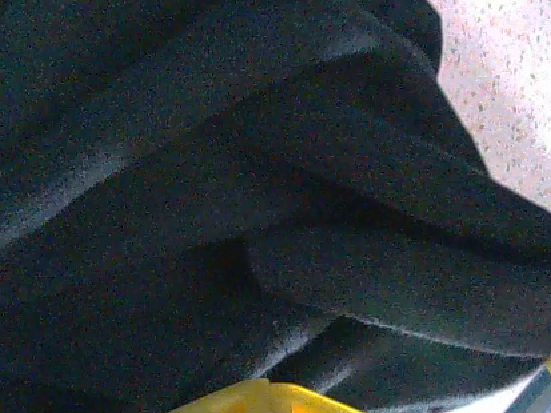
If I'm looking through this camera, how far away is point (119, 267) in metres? 0.093 m from the camera.
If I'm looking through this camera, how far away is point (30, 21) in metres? 0.093 m from the camera.
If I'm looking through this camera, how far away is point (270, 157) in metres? 0.103 m from the camera.
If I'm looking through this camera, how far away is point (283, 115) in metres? 0.101 m from the camera.
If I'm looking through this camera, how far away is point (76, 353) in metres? 0.092 m from the camera.
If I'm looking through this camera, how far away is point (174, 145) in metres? 0.096 m from the camera.
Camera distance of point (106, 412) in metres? It's roughly 0.095 m from the lens.
